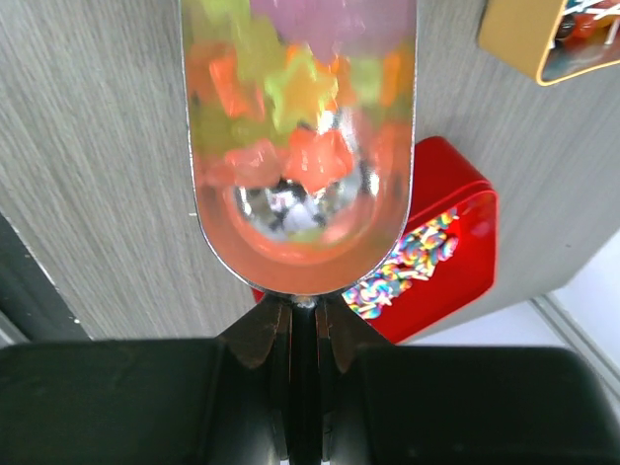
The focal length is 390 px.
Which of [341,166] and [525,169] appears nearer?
[341,166]

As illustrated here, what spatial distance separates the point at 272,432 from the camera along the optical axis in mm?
73

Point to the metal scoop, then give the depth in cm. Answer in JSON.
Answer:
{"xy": [302, 228], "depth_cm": 9.9}

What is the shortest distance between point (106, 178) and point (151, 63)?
0.227 ft

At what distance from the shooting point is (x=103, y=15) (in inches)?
6.15

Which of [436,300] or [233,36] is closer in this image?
[233,36]

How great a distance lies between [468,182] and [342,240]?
0.177 m

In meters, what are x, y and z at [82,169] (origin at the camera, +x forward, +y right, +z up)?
(0.200, -0.118, 0.033)

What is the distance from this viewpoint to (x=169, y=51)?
0.574ft

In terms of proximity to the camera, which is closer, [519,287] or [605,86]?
[605,86]

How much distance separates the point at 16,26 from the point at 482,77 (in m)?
0.253

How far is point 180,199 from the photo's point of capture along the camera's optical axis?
237 mm

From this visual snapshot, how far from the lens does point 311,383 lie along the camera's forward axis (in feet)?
0.297

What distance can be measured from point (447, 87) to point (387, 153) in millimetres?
181

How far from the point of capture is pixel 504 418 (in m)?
0.029

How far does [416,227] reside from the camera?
0.246 m

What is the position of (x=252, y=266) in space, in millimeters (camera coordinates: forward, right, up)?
(98, -15, -8)

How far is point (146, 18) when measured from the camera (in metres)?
0.162
